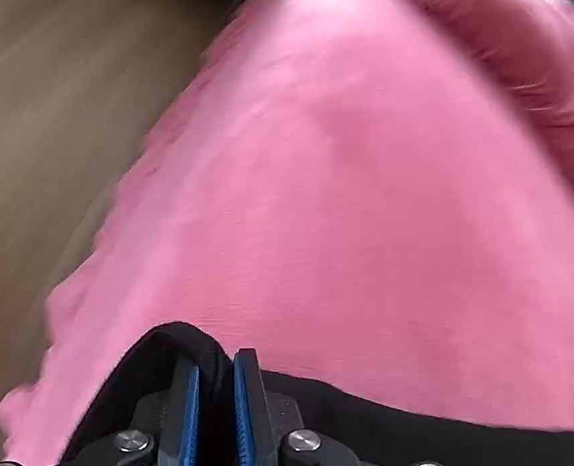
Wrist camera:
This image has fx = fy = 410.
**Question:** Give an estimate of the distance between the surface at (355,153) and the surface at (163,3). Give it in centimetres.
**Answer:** about 106.2 centimeters

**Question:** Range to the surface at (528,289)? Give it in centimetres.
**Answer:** about 40.7 centimeters

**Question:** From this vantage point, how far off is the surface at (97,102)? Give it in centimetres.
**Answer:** about 78.4 centimeters

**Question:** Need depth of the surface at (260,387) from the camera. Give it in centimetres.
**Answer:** about 9.7 centimeters

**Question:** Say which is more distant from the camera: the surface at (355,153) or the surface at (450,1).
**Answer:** the surface at (450,1)

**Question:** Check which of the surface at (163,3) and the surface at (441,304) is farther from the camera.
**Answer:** the surface at (163,3)

